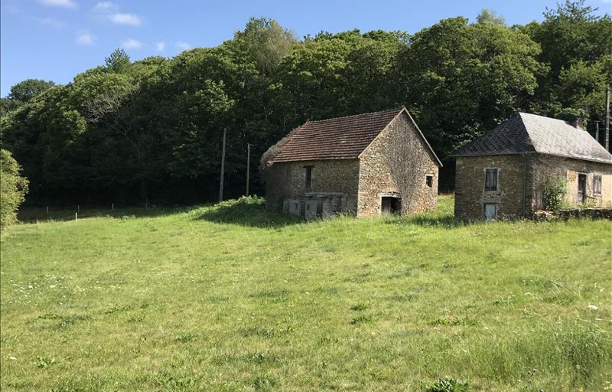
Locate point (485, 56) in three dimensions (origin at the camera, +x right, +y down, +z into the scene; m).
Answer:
(15.91, -12.35, 41.41)

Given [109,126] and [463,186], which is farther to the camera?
[109,126]

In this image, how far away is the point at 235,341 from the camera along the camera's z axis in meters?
8.21

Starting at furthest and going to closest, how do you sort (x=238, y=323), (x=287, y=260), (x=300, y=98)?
(x=300, y=98) → (x=287, y=260) → (x=238, y=323)

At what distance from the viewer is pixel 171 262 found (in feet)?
60.3

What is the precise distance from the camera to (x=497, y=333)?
689cm

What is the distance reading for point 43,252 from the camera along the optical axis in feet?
73.8

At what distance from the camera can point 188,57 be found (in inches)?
1881

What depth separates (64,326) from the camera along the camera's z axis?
10.4 metres

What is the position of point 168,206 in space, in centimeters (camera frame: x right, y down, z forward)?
(-1415, 109, 4828)

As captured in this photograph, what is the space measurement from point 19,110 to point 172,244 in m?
48.1

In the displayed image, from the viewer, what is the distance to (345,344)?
7.43 meters

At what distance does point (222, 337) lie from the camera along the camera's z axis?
854cm

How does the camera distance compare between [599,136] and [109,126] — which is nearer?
[599,136]

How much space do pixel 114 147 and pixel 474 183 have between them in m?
37.9

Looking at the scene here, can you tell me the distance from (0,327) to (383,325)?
8865mm

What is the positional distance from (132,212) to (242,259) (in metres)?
26.8

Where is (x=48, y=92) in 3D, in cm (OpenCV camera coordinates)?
(-3163, -1275, 5750)

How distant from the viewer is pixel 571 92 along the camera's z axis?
40281 mm

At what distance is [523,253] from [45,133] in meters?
52.3

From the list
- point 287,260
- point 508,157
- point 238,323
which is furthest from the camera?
point 508,157

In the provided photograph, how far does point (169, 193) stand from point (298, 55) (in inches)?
832
